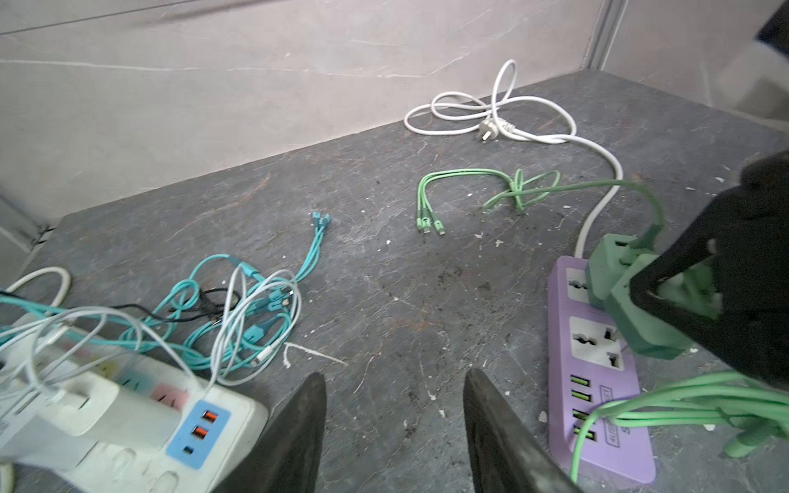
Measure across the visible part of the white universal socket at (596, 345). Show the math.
Physical span ≈ 3.3 cm
Edges: (592, 363), (601, 323)
Span in pixels = √((601 - 592)² + (363 - 323)²) = 41 px
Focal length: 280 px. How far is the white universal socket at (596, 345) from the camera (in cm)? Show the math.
Distance = focal length × physical span / span in pixels = 280 × 3.3 / 41 = 22.5 cm
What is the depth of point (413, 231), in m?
0.356
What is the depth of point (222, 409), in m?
0.209
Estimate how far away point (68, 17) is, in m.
0.361
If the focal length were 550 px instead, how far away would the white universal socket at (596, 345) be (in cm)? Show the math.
Distance = focal length × physical span / span in pixels = 550 × 3.3 / 41 = 44.3 cm
